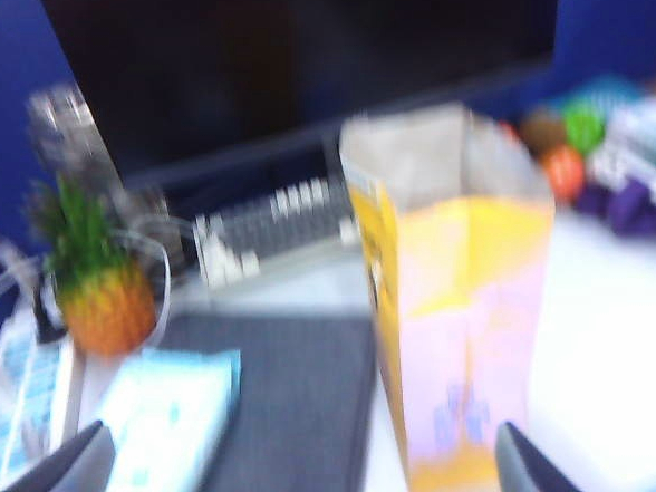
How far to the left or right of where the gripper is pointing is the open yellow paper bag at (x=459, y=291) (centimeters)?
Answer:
8 to the right
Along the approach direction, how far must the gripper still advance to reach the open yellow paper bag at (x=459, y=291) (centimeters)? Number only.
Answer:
20
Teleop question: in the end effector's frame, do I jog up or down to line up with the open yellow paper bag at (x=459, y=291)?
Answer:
down
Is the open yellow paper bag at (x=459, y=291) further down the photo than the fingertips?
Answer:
no
